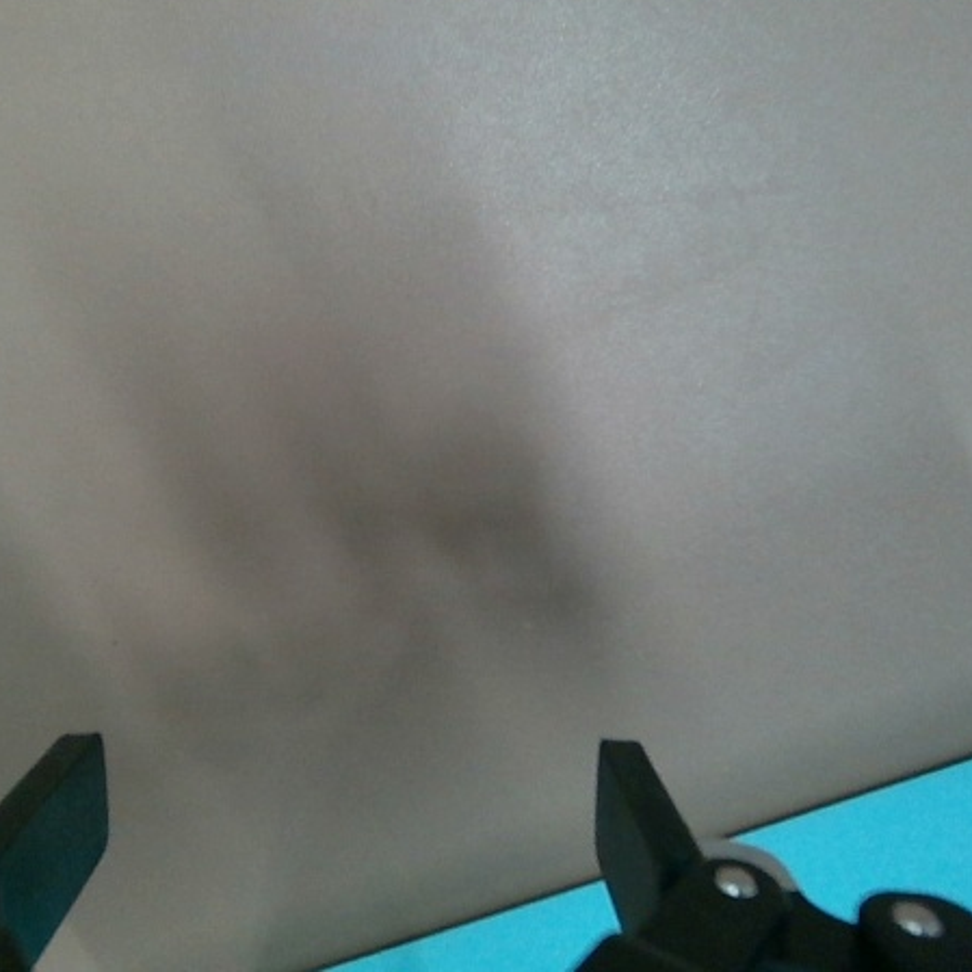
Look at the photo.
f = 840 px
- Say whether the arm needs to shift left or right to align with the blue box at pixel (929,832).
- right
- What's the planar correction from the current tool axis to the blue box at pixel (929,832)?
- 17 cm to the right, then 7 cm down
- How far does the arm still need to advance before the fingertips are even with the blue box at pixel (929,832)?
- 9 cm
